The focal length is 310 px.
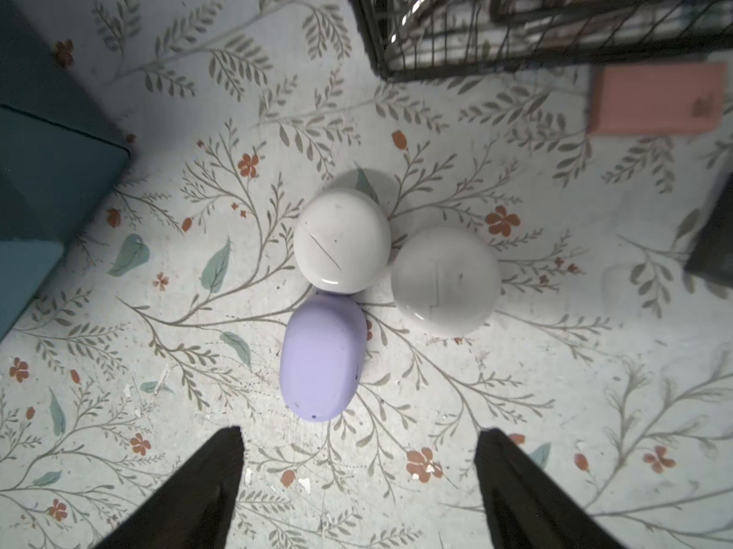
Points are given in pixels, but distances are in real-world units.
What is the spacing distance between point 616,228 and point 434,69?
0.110 meters

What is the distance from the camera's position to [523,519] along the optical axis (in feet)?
0.237

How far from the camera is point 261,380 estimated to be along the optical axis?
0.592ft

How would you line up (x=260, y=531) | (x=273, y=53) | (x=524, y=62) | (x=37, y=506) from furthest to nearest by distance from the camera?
(x=37, y=506) > (x=260, y=531) > (x=273, y=53) > (x=524, y=62)

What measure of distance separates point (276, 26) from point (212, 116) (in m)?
0.058

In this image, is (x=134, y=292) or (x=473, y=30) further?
(x=134, y=292)

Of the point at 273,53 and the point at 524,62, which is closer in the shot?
the point at 524,62

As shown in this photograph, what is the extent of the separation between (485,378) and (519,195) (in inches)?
3.41

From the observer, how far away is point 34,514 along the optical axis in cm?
21.8

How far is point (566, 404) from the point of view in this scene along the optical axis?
153 mm

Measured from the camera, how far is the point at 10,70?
13.9cm

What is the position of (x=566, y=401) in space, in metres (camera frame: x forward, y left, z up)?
(0.153, -0.097, -0.058)

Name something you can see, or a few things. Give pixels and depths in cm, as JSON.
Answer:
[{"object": "pink chip", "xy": [654, 97], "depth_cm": 12.9}, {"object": "white case", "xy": [341, 240], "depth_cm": 14.5}, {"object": "lilac earphone case", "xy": [323, 357], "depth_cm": 14.4}]

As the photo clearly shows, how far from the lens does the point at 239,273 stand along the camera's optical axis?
178mm

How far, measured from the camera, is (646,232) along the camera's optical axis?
14.1cm

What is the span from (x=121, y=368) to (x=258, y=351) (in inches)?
3.83

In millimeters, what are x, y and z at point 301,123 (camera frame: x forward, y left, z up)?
(165, 35, 77)

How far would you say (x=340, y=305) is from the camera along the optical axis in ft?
0.489
